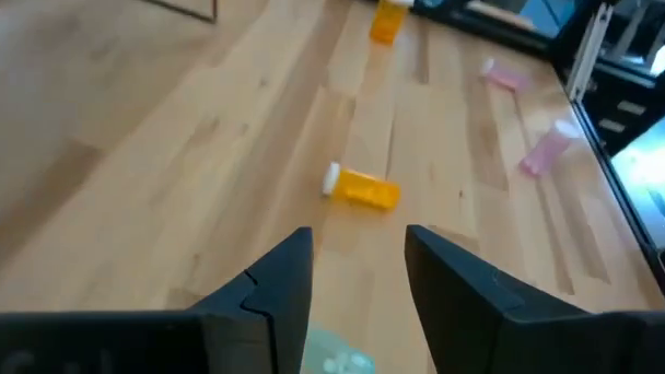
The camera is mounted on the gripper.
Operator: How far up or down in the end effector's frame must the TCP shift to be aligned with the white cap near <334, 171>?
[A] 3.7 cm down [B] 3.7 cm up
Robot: [A]
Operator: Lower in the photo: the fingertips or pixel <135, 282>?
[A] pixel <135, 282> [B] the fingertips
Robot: [A]
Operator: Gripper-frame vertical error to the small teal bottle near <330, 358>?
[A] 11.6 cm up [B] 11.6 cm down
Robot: [B]
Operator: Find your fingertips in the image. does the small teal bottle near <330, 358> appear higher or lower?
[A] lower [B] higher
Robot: [A]
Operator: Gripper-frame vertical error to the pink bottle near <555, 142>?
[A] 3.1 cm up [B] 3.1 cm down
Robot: [B]
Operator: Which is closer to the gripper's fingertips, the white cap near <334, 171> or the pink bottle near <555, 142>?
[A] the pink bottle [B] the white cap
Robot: [B]
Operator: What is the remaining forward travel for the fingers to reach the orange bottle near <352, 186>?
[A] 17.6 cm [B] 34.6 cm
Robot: [A]
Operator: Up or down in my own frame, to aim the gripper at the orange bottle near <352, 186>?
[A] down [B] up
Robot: [A]
